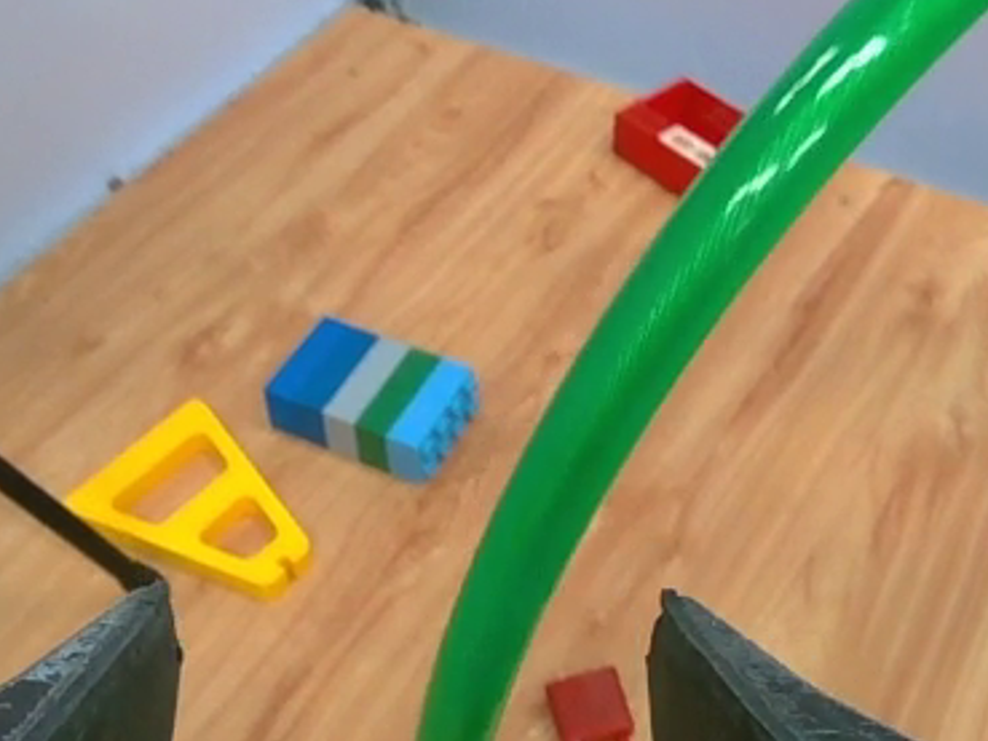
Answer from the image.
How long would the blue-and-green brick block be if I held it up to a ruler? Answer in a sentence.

At its longest, the blue-and-green brick block measures roughly 10.6 centimetres.

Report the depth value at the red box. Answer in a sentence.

The camera depth at the red box is 77.1 centimetres.

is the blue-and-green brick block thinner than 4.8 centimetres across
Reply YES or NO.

NO.

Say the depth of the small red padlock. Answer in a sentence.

The estimated depth of the small red padlock from the camera is 51.3 centimetres.

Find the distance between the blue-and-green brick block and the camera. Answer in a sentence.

The camera is separated from the blue-and-green brick block by 61.9 centimetres.

